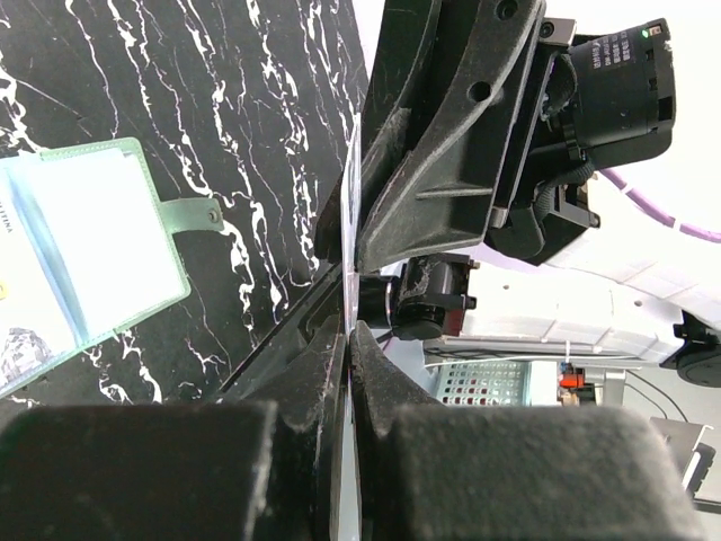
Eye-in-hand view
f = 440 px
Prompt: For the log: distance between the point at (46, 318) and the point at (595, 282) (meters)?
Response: I get 0.437 metres.

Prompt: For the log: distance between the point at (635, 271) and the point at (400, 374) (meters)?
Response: I get 0.313 metres.

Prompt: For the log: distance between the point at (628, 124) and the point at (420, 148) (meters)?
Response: I get 0.142 metres.

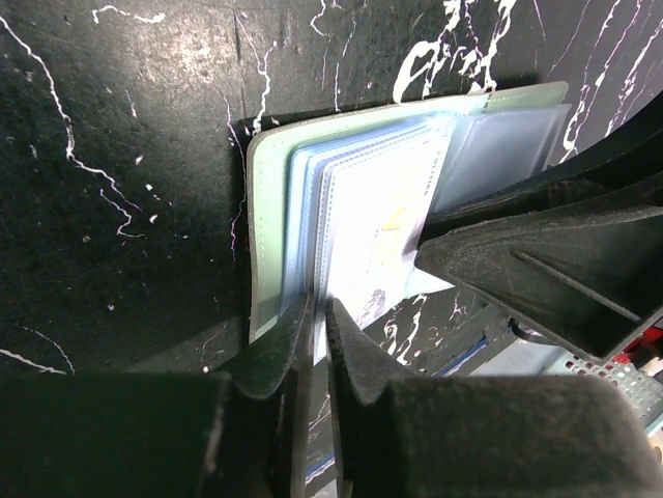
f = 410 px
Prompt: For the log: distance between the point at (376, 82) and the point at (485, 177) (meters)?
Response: I get 0.082 metres.

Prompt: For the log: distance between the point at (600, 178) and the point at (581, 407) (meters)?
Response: I get 0.152 metres.

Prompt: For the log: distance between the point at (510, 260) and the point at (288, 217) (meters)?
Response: I get 0.089 metres.

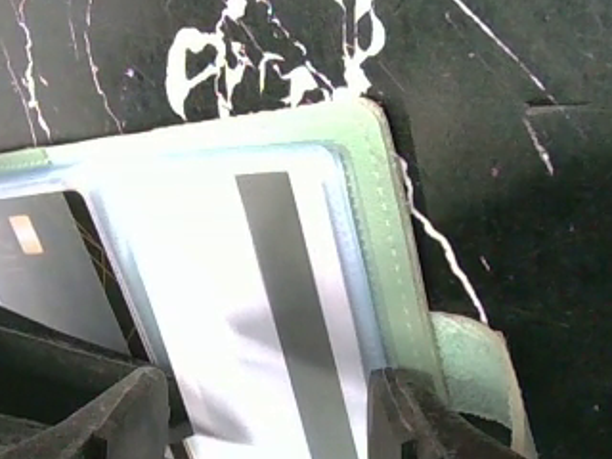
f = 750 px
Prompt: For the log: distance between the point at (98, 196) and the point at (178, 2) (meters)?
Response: I get 0.049 metres.

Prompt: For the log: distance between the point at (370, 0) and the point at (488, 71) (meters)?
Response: I get 0.023 metres.

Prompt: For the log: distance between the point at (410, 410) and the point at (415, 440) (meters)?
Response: I get 0.014 metres.

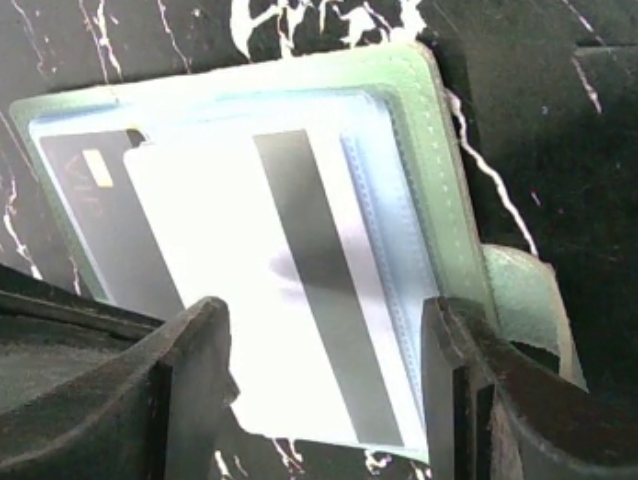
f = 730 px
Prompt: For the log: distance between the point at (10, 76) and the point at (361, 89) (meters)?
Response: I get 0.150 metres.

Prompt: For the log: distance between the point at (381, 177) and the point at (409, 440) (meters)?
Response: I get 0.070 metres.

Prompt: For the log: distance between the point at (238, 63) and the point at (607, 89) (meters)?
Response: I get 0.085 metres.

